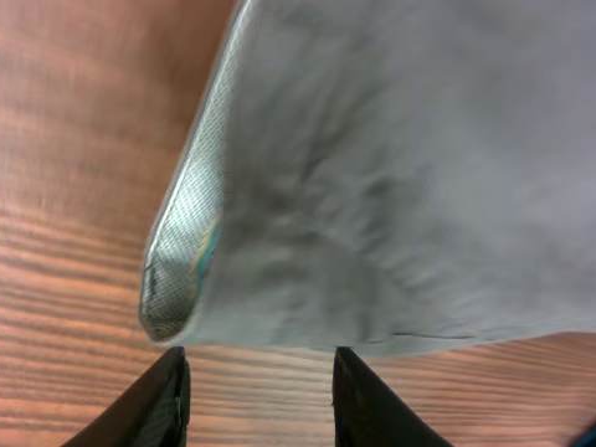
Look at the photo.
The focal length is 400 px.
Operator: Break down the path from the hand to the grey cloth at pixel (441, 206) into its three gripper-frame parts.
Robot: 7.9 centimeters right; 0.1 centimeters up; 9.3 centimeters forward
